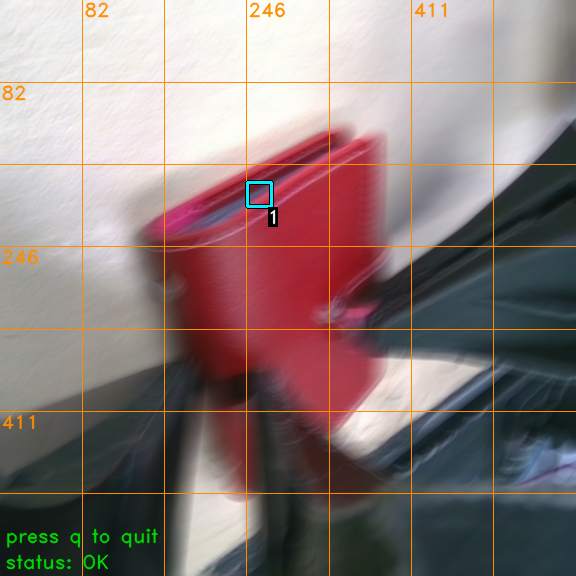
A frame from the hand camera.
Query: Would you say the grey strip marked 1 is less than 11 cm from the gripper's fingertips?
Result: yes
